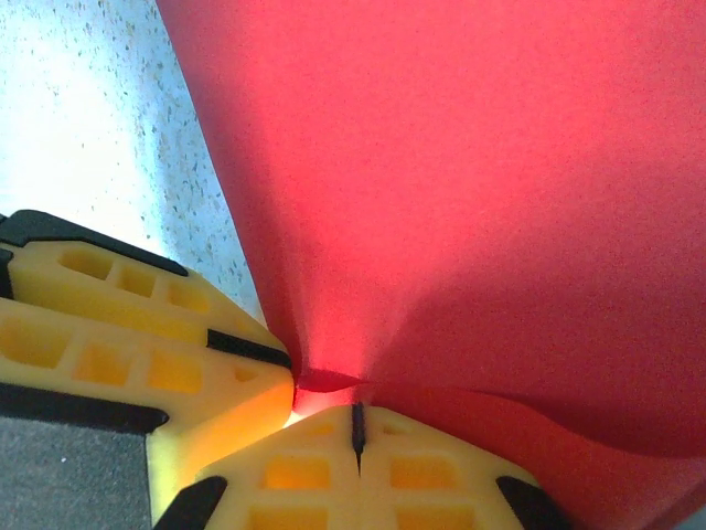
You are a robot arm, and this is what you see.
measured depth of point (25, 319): 7.2 cm
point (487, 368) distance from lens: 6.9 cm
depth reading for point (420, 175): 7.1 cm
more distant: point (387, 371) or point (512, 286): point (387, 371)
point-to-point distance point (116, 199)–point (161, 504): 14.5 cm
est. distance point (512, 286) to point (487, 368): 1.5 cm
